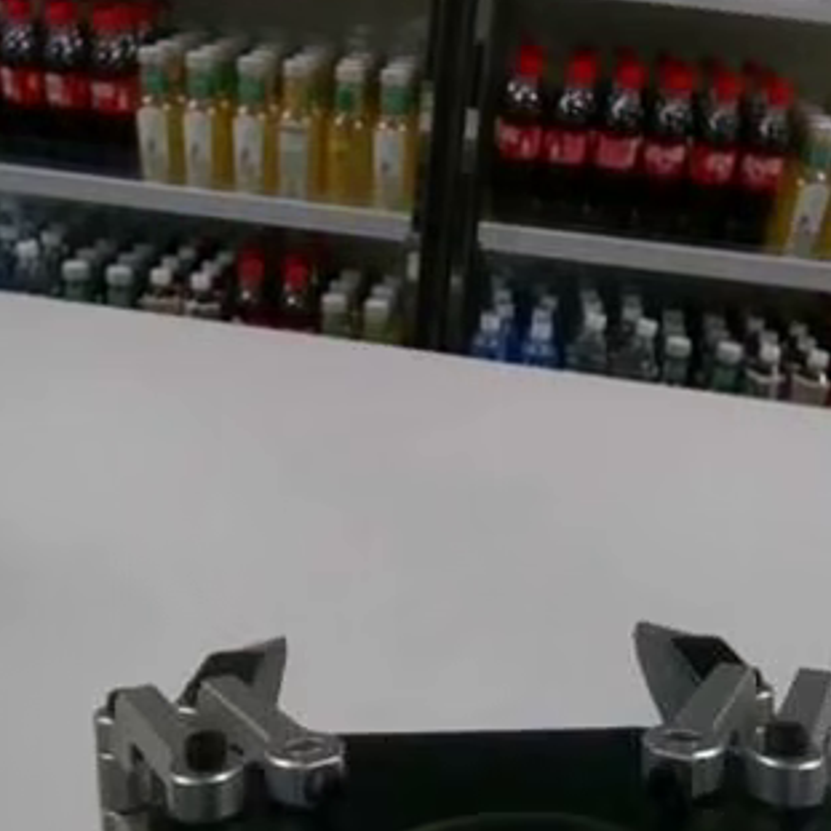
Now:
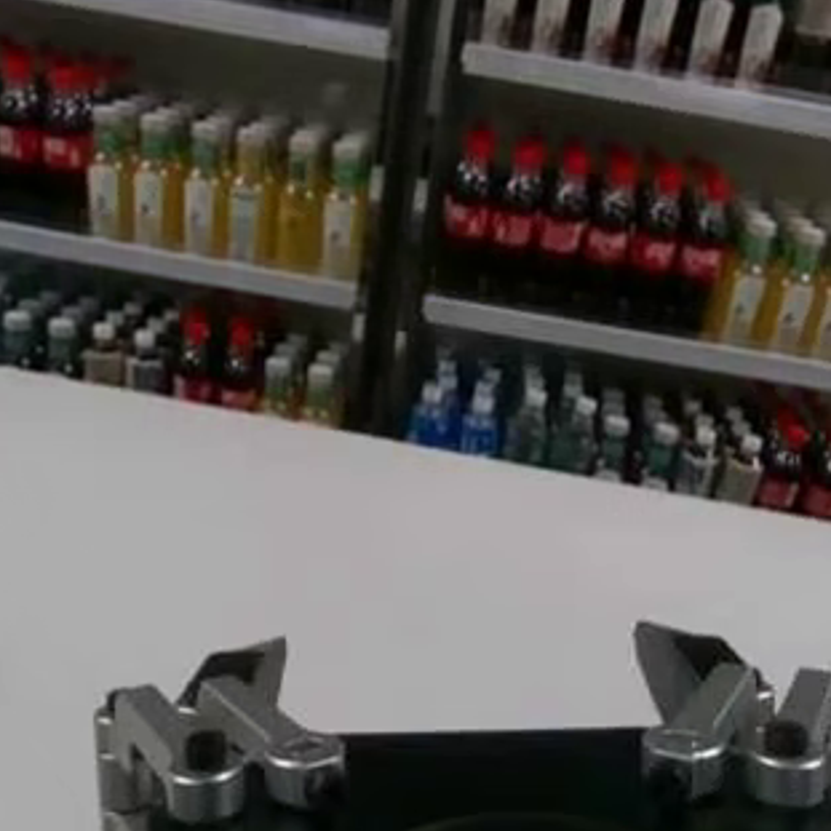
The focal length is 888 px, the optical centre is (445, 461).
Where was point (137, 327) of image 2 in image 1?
[193, 270]
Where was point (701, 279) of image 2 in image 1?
[763, 189]
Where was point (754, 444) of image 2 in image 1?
[821, 360]
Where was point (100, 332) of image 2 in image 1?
[157, 278]
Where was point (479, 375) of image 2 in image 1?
[536, 302]
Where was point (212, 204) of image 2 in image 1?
[261, 140]
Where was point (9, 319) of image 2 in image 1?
[67, 269]
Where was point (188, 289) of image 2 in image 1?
[240, 230]
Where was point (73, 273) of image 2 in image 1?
[127, 221]
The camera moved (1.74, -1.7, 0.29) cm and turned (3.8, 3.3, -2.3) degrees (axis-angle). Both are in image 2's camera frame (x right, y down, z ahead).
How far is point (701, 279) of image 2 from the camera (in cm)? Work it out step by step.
Match in image 1: (763, 189)
Lens distortion: small
Without the rotation = (763, 189) rotated by (-3.8, -3.3, 2.3) degrees = (711, 268)
Shift in y = 268 − 279 = -11 px
Pixels from centre = 268 − 461 = -193 px
Depth = (focal length × move down − pixels from centre × move ahead) / shift = (888 × (-1.7) − (-193) × 0.29) / (-11) = (-1509.6 − (-55.97)) / (-11) = -1453.63 / (-11) = 132.1 cm
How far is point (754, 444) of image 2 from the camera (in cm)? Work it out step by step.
Match in image 1: (821, 360)
Lens distortion: small
Without the rotation = (821, 360) rotated by (-3.8, -3.3, 2.3) degrees = (763, 435)
Shift in x = 763 − 754 = 9 px, too small to triangulate
Estimated depth ≈ 140.6 cm
